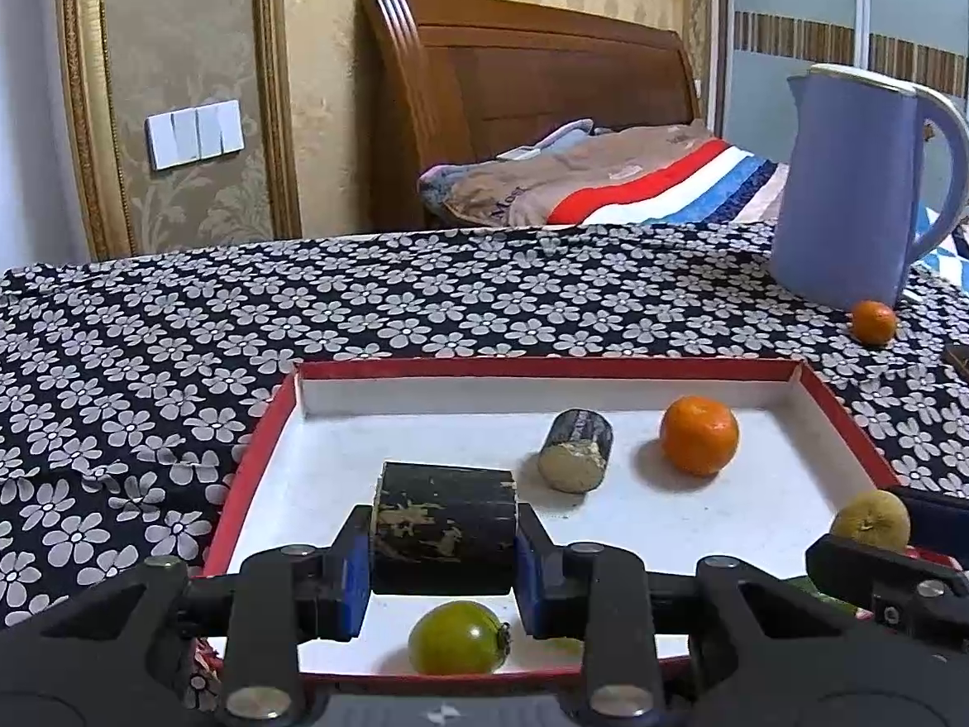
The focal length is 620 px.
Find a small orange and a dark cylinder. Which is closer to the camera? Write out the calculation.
Small orange: pixel (871, 322), depth ≈ 44.0 cm
Dark cylinder: pixel (446, 538), depth ≈ 13.3 cm
Compare the depths: 13.3 < 44.0
Answer: dark cylinder
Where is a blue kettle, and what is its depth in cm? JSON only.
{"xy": [853, 194], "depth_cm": 47.4}
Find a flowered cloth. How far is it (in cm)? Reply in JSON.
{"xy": [117, 401], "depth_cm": 38.5}
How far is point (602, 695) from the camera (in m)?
0.061
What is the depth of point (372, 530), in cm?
13.4
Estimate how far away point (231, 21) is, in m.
0.903
